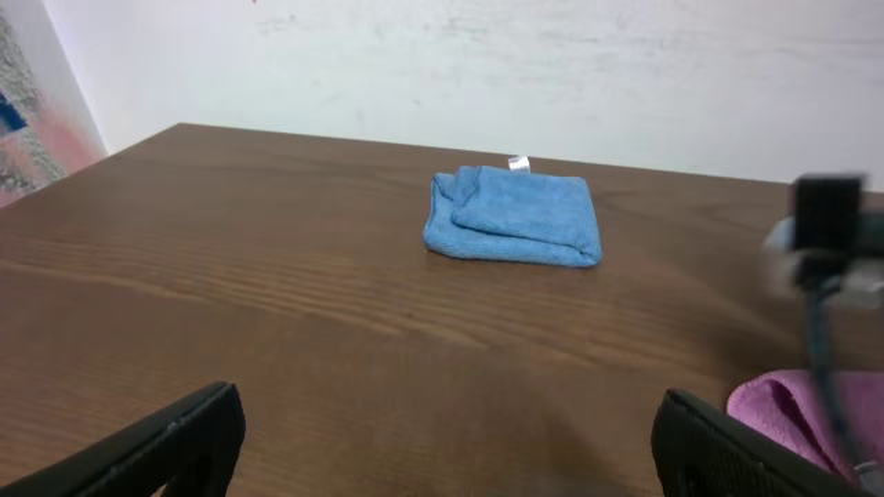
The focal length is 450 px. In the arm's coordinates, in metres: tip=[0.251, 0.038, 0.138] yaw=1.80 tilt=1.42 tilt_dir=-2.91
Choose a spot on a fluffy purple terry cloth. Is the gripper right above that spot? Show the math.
Fluffy purple terry cloth: pixel (771, 402)
Going straight down, the gripper lands: below the image
Error right in the image: about 0.209 m
Error up in the image: about 0.117 m
Image right, in the arm's axes = (cos(yaw), sin(yaw)) = (cos(1.80), sin(1.80)) = (-0.227, 0.974)
Image up, in the arm's axes = (-sin(yaw), cos(yaw)) = (-0.974, -0.227)
Move = error right * image right + error up * image up = 0.209 * (-0.227, 0.974) + 0.117 * (-0.974, -0.227) = (-0.161, 0.177) m
Target = tip + move = (0.251, 0.038) + (-0.161, 0.177) = (0.090, 0.215) m
Distance to move = sqrt((-0.161)^2 + 0.177^2) = 0.239 m
Lined up (within 0.02 m)? 0.239 >= 0.02, so no
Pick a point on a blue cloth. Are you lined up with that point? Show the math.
Blue cloth: pixel (507, 216)
Going straight down, the gripper lands: below the image
Error right in the image: about 0.060 m
Error up in the image: about 0.302 m
Image right, in the arm's axes = (cos(yaw), sin(yaw)) = (cos(1.80), sin(1.80)) = (-0.227, 0.974)
Image up, in the arm's axes = (-sin(yaw), cos(yaw)) = (-0.974, -0.227)
Move = error right * image right + error up * image up = 0.060 * (-0.227, 0.974) + 0.302 * (-0.974, -0.227) = (-0.308, -0.010) m
Target = tip + move = (0.251, 0.038) + (-0.308, -0.010) = (-0.057, 0.028) m
Distance to move = sqrt((-0.308)^2 + (-0.010)^2) = 0.308 m
Lined up (within 0.02 m)? 0.308 >= 0.02, so no
